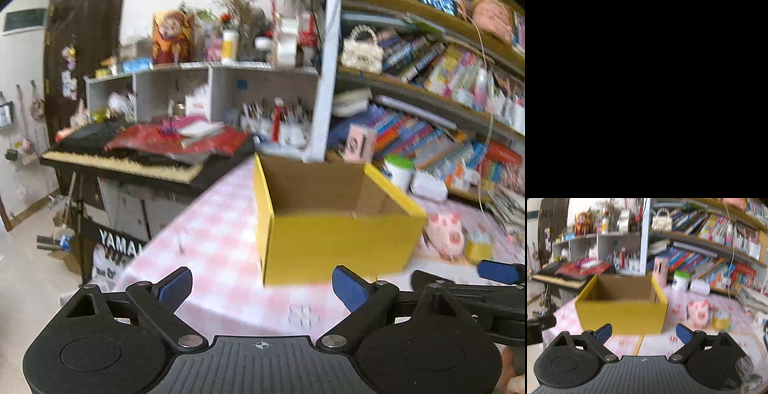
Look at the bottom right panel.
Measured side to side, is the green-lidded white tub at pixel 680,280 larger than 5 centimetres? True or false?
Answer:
true
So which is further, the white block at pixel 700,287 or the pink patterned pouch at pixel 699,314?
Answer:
white block
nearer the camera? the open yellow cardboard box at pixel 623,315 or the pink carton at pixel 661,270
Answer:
open yellow cardboard box
